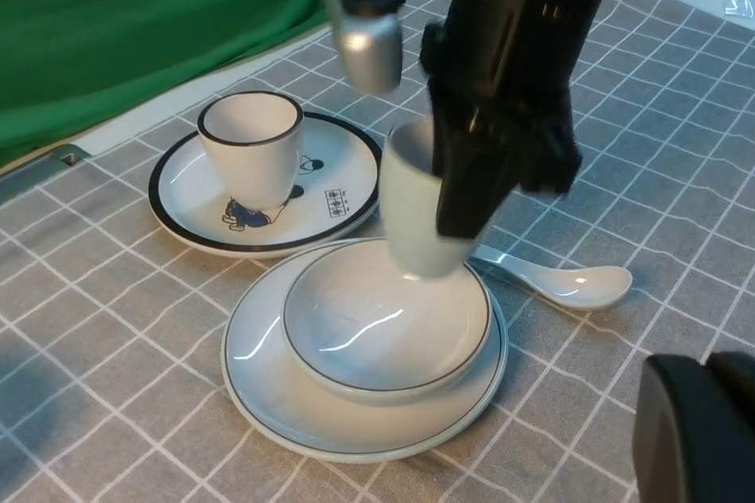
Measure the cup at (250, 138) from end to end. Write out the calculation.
True size ~ 9.2 cm
Endpoints: (250, 92), (250, 210)
Size in pixels = 210 - 92 = 118 px
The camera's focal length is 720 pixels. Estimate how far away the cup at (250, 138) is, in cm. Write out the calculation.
Depth = focal length * true size / size in pixels = 720 * 9.2 / 118 = 56.1 cm
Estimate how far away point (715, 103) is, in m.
0.72
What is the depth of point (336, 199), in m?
0.59
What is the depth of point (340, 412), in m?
0.43
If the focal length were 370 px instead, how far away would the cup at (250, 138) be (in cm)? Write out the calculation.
Depth = focal length * true size / size in pixels = 370 * 9.2 / 118 = 28.8 cm
